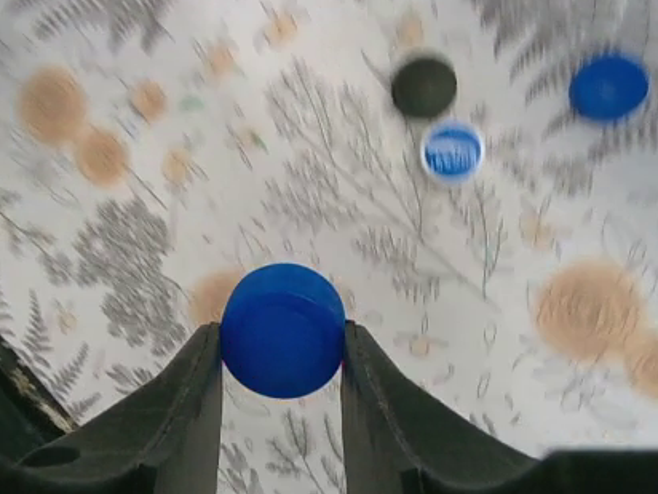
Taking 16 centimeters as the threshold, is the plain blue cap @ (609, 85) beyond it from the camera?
Yes
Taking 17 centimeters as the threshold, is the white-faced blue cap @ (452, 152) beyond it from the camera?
Yes
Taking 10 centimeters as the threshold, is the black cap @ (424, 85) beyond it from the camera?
Yes
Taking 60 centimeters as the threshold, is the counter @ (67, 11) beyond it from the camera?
No
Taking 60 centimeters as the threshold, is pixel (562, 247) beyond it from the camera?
No
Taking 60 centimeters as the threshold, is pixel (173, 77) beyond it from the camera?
No
